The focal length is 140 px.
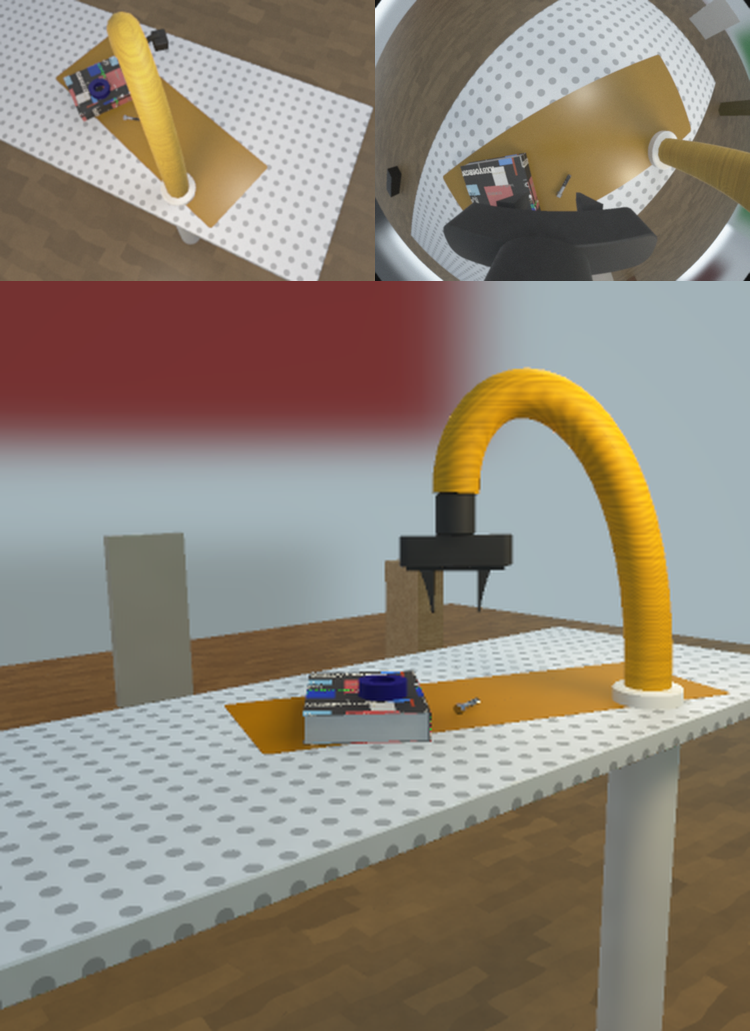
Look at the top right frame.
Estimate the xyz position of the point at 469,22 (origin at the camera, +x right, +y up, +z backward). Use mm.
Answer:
(-980, 1245, -899)

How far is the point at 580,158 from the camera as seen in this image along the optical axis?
27.8cm

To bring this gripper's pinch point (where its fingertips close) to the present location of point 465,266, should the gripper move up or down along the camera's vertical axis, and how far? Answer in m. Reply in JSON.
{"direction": "down", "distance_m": 0.447}

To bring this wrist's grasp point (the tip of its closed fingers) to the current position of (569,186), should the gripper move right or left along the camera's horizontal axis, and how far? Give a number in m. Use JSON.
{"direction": "right", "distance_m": 0.027}

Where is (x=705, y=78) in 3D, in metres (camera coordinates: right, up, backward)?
(0.478, 0.208, -0.267)

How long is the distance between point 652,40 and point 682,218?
80.28 inches

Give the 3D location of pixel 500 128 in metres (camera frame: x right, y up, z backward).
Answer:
(-0.127, 0.024, -0.270)

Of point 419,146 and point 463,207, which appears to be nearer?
point 463,207

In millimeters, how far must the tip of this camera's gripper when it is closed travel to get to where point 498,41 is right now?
1334

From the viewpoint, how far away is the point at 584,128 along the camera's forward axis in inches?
10.75

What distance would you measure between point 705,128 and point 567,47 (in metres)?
1.857

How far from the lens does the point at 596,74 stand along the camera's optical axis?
264mm

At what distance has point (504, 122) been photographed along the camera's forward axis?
0.269m

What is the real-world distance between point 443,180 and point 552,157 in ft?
1.007

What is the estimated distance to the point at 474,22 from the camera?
904 millimetres

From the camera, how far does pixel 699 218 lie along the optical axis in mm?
1194

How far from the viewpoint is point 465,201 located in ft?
0.929

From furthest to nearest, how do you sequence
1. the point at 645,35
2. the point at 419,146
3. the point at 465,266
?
the point at 419,146
the point at 465,266
the point at 645,35

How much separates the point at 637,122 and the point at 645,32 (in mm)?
260

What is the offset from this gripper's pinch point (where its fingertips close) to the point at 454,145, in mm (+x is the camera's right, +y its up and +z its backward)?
(-245, 54, -112)

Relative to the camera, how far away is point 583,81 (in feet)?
0.871

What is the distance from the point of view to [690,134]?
0.925 ft

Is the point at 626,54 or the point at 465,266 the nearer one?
the point at 626,54

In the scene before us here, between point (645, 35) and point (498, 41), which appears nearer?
point (645, 35)

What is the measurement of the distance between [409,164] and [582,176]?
2094mm

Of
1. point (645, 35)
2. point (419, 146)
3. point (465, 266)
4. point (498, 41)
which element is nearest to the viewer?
point (645, 35)

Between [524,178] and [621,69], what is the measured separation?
0.296 metres
